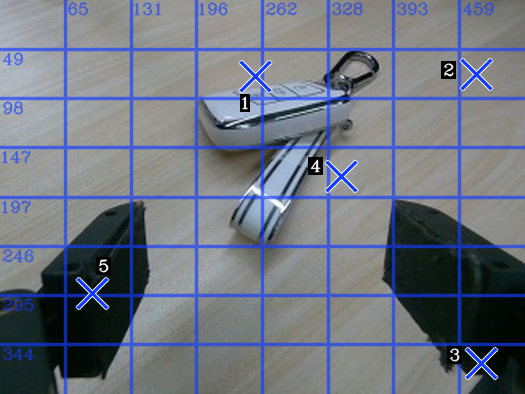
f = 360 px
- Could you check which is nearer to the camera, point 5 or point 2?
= point 5
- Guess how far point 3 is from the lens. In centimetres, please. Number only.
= 6.9
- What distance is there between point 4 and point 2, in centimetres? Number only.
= 12.8
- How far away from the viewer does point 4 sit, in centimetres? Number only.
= 17.2
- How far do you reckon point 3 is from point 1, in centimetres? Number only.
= 17.1
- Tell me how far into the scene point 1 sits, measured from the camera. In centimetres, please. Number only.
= 20.1
